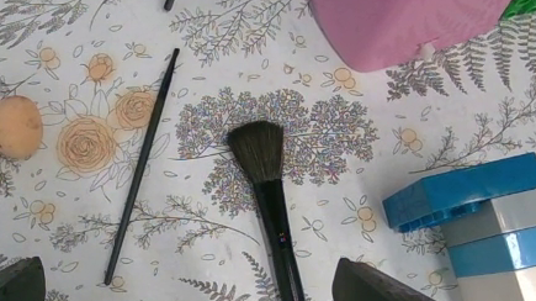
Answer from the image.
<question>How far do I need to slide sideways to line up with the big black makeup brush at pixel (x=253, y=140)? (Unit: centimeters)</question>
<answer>Measured left/right from the fingertips, the big black makeup brush at pixel (x=253, y=140) sits 4.0 centimeters to the right.</answer>
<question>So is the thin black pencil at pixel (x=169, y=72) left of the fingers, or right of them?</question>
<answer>To reach the thin black pencil at pixel (x=169, y=72), the hand has to go left.</answer>
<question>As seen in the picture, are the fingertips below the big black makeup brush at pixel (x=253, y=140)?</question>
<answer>Yes.</answer>
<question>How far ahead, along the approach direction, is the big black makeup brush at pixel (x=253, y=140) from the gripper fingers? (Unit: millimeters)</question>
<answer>In the pointing direction, the distance still to close between the jaws and the big black makeup brush at pixel (x=253, y=140) is 165 millimeters.</answer>
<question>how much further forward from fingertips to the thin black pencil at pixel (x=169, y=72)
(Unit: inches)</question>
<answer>To be level with the thin black pencil at pixel (x=169, y=72), the gripper must still advance 8.6 inches.</answer>
